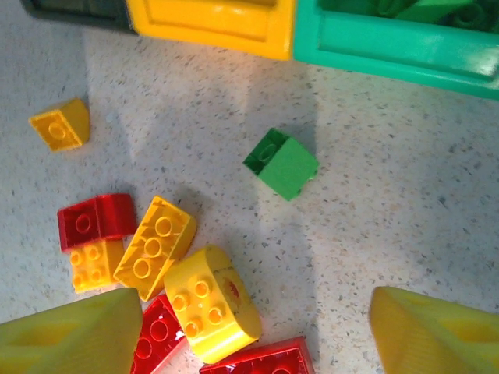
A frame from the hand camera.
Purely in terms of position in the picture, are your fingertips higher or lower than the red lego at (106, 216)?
The fingertips are lower in the picture.
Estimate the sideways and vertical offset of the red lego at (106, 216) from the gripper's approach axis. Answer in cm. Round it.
You'd move 11 centimeters to the left and 4 centimeters down.
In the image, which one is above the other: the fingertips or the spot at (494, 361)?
In the image, the fingertips are above the spot at (494, 361).
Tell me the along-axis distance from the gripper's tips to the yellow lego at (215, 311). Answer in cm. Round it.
I'd say 5 centimeters.
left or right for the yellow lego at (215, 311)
Should be left.
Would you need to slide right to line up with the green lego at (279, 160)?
yes
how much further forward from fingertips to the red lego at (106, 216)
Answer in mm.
120 millimeters along the approach axis.
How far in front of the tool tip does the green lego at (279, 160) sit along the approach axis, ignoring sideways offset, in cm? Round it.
10 centimeters ahead.
